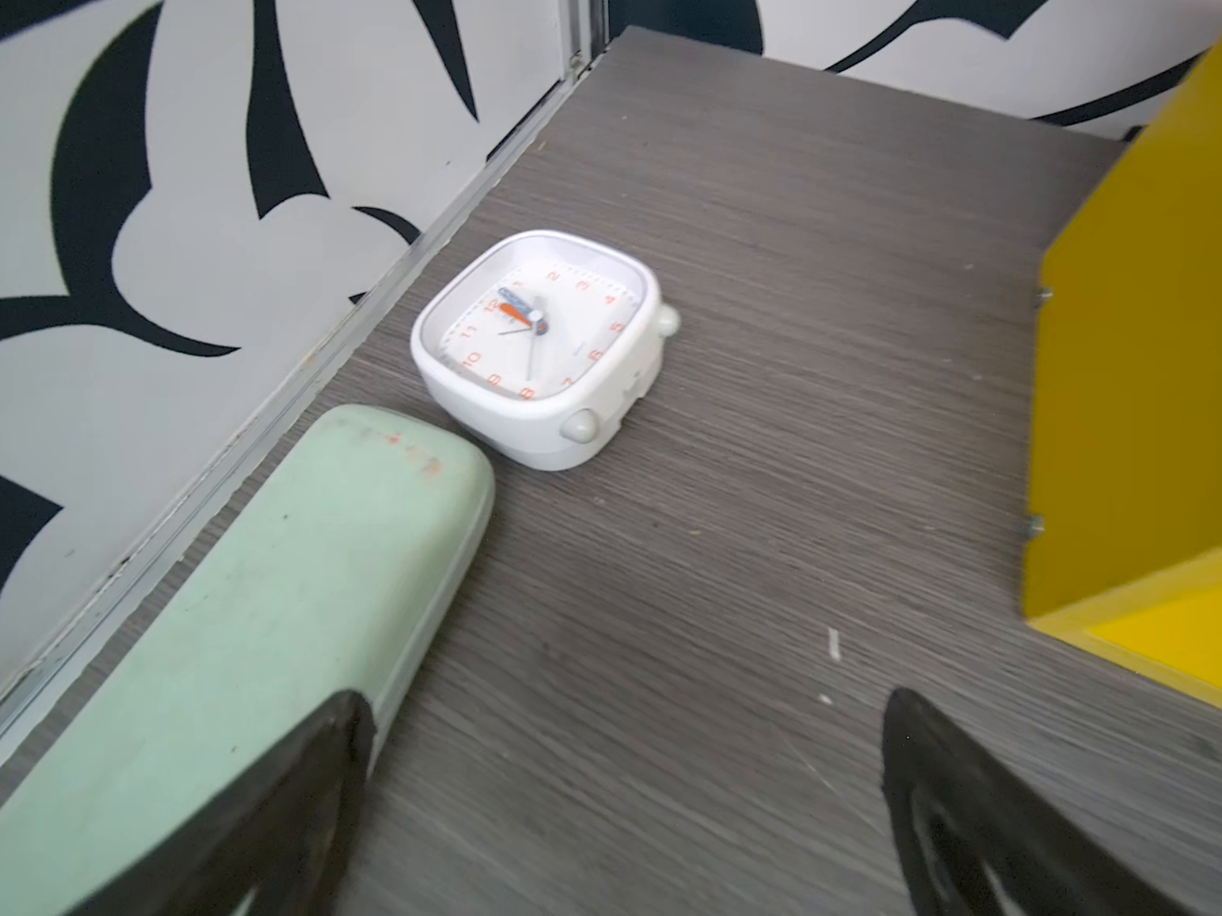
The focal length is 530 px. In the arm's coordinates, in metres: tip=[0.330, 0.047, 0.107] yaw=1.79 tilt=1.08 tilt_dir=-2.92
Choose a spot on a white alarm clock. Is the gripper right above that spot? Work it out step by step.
White alarm clock: pixel (539, 337)
Where the gripper would land: (612, 771)
Gap right in the picture ≈ -0.030 m
Gap up in the picture ≈ 0.139 m
Picture right, in the arm's axes = (cos(yaw), sin(yaw)) = (cos(1.79), sin(1.79)) = (-0.217, 0.976)
Picture up, in the arm's axes = (-sin(yaw), cos(yaw)) = (-0.976, -0.217)
Move = gap right · picture right + gap up · picture up = -0.030 · (-0.217, 0.976) + 0.139 · (-0.976, -0.217) = (-0.129, -0.059) m
Target = tip + move = (0.330, 0.047) + (-0.129, -0.059) = (0.201, -0.012) m
Length of the move = √((-0.129)² + (-0.059)²) = 0.142 m
Lined up (within 0.02 m)? 0.142 ≥ 0.02, so no
